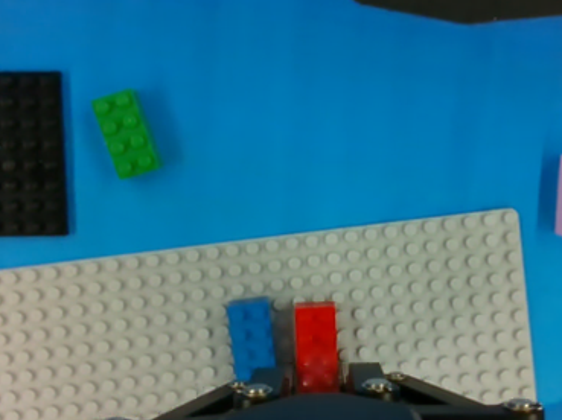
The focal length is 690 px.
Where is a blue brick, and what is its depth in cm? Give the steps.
Position in the image: (249, 312)
Opposite edges: (232, 341), (271, 336)
Size in the image = √((271 - 232)² + (341 - 336)²) = 39 px
True size ≈ 1.5 cm
Depth = focal length × true size / size in the image = 690 × 1.5 / 39 = 26.5 cm
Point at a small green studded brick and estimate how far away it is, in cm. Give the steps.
Position in the image: (127, 134)
Opposite edges: (111, 95), (141, 173)
Size in the image = √((141 - 111)² + (173 - 95)²) = 84 px
True size ≈ 3.2 cm
Depth = focal length × true size / size in the image = 690 × 3.2 / 84 = 26.3 cm
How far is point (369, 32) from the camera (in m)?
0.271
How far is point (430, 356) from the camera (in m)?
0.281
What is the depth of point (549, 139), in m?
0.276
